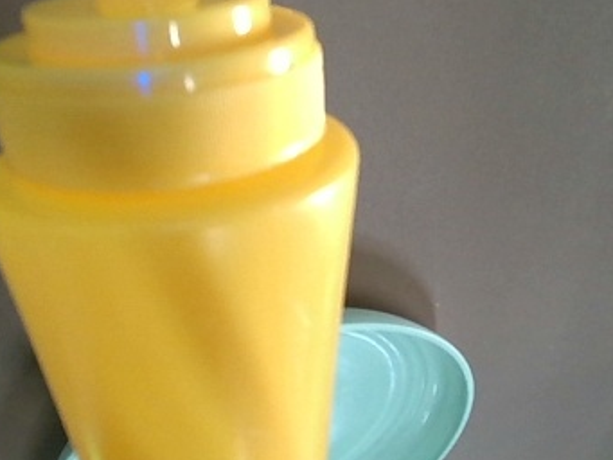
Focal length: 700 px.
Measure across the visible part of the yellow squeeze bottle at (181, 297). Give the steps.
True size: about 3.8 cm
Endpoints: (7, 283), (340, 311)
Apparent size = sqrt((340 - 7)^2 + (311 - 283)^2) = 334 px
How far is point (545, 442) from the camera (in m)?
0.48
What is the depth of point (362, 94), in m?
0.22
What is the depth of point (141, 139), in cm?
6.5
